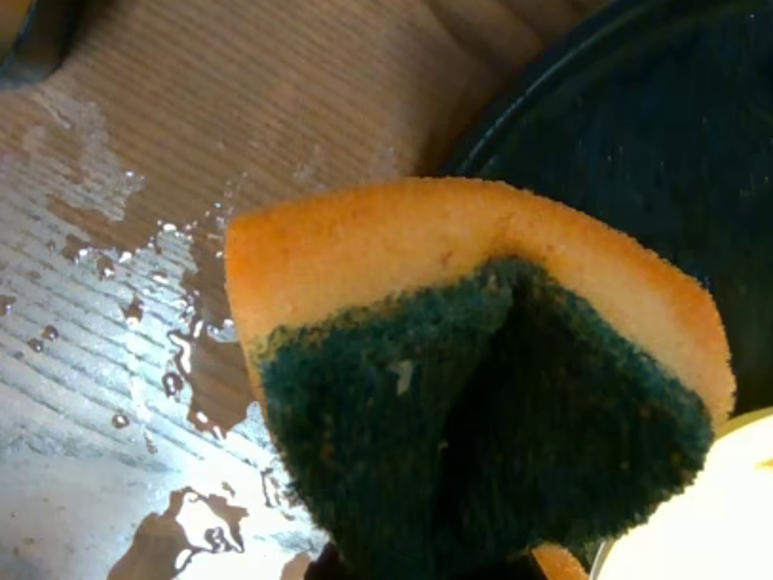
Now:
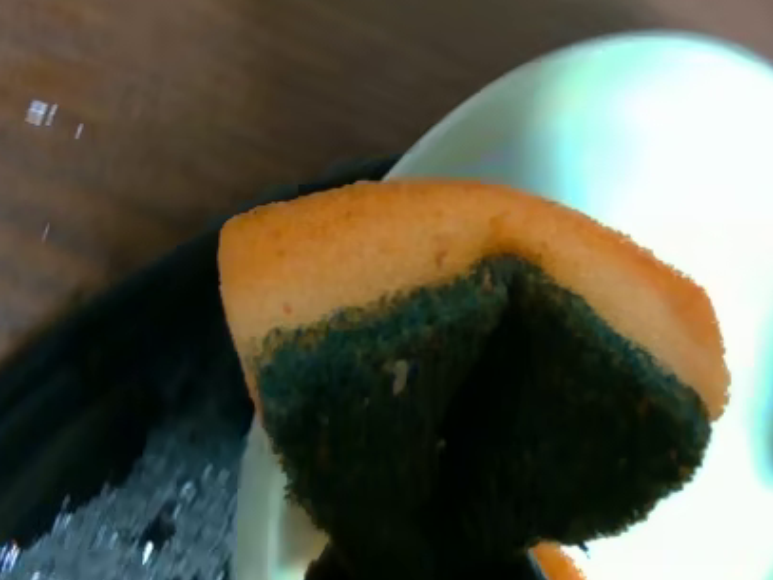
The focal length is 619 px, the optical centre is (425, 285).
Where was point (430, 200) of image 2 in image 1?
moved
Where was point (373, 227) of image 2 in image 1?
moved
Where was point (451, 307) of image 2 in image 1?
on the gripper
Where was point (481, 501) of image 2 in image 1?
on the gripper
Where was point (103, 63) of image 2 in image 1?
out of view
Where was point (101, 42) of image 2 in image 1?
out of view
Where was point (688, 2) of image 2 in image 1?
out of view
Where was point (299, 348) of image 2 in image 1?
on the gripper
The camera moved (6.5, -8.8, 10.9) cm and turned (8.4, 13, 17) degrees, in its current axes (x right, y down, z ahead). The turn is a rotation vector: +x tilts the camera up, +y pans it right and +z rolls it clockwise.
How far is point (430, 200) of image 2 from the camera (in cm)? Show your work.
Same point in image 1: it moved, so can't triangulate
Depth ≈ 7.4 cm
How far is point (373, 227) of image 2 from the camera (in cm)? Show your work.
Same point in image 1: it moved, so can't triangulate
Depth ≈ 7.2 cm
